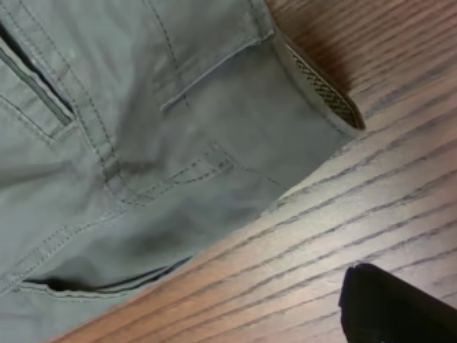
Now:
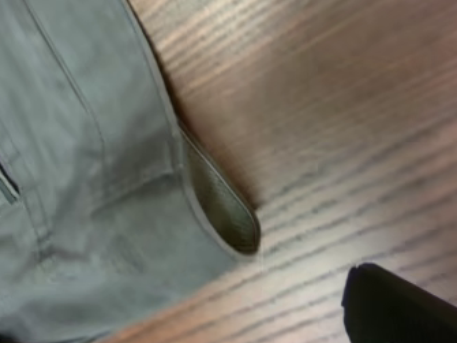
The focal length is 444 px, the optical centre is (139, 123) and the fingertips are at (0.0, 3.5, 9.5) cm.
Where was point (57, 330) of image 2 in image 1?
[131, 263]
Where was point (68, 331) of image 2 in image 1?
[144, 263]
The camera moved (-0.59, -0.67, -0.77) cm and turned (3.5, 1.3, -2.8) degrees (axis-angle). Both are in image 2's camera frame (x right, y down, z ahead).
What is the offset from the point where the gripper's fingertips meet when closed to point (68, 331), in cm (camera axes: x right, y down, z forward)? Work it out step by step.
In image 1: (144, 263)
Lens distortion: too large to triangulate
Estimated depth ≈ 22.9 cm
Right of the camera = (x - centre x) × depth / focal length = (68 - 139) × 22.9 / 444 = -3.7 cm
Down from the camera = (y - centre y) × depth / focal length = (331 - 123) × 22.9 / 444 = 10.7 cm
Offset = (right, down, depth) - fingertips = (-3.7, 10.7, 22.9) - (0.0, 3.5, 9.5) = (-3.7, 7.2, 13.4) cm
Between the fingers? no
